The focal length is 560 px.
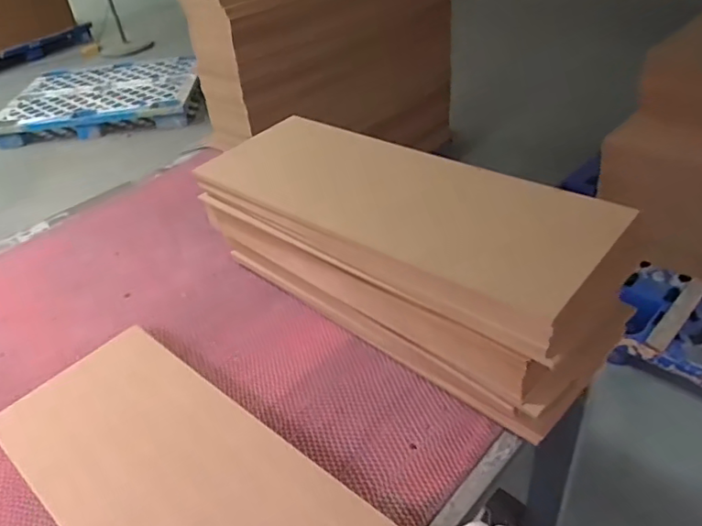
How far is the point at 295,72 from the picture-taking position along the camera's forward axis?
1780 millimetres

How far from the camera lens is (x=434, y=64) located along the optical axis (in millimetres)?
1654

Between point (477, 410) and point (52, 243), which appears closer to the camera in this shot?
point (477, 410)

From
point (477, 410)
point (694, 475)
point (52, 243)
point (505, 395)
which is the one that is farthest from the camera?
point (694, 475)

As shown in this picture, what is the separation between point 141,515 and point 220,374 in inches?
7.84

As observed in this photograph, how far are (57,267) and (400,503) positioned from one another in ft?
2.288

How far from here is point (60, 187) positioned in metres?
2.089

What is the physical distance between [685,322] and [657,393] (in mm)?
178

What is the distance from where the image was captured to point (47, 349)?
776 millimetres

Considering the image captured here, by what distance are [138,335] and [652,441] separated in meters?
1.160

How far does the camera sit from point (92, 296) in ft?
2.847

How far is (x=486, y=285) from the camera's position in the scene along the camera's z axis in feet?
1.803

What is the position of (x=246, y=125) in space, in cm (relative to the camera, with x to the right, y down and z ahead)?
(-27.7, -36.3, 148.1)

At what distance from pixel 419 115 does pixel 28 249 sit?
1.103 metres

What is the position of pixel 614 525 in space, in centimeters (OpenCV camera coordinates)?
(51.7, 51.5, 110.2)

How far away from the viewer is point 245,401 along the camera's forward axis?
67.3 cm

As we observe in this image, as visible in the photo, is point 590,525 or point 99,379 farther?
point 590,525

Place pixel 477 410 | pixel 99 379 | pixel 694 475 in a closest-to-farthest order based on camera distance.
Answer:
pixel 477 410 → pixel 99 379 → pixel 694 475

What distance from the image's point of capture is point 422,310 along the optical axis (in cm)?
58.6

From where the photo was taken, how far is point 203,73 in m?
1.480

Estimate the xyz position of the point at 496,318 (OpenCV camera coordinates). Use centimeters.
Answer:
(13.3, 5.1, 51.5)

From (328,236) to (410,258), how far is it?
117 millimetres
